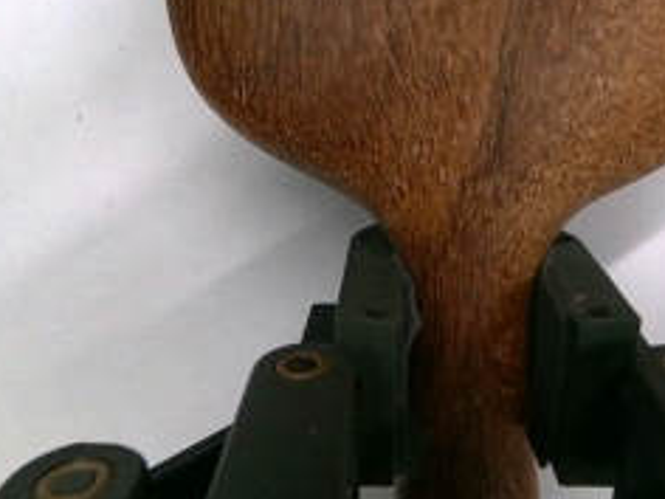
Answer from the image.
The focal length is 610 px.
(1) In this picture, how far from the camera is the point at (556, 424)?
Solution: about 7.1 cm
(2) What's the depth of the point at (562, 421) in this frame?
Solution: about 7.0 cm
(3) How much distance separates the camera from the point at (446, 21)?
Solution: about 6.5 cm
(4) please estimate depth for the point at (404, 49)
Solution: about 6.7 cm
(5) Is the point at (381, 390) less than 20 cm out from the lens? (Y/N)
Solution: Y
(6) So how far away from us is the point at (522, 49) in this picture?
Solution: about 6.5 cm
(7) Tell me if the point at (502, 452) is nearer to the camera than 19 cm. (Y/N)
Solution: Y
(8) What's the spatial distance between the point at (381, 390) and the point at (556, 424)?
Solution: about 2.2 cm
